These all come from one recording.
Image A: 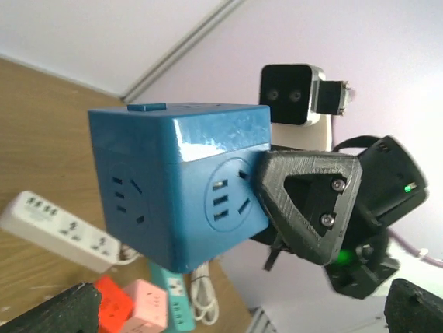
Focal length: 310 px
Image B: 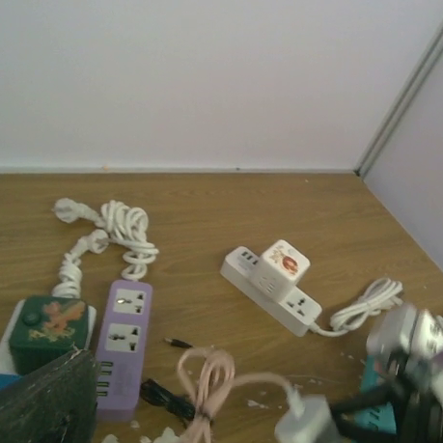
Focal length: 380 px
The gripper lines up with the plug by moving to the right.
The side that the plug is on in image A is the left.
